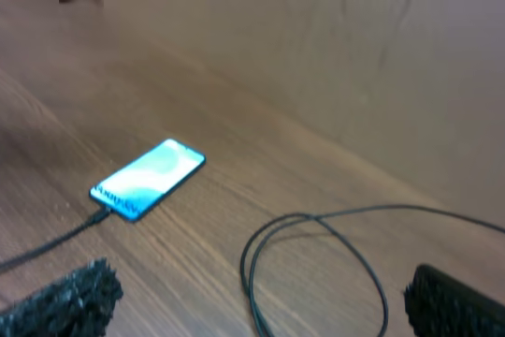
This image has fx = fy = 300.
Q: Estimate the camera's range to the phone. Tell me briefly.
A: Depth: 38.8 cm.
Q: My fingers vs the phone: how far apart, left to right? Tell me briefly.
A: About 17.5 cm to the left.
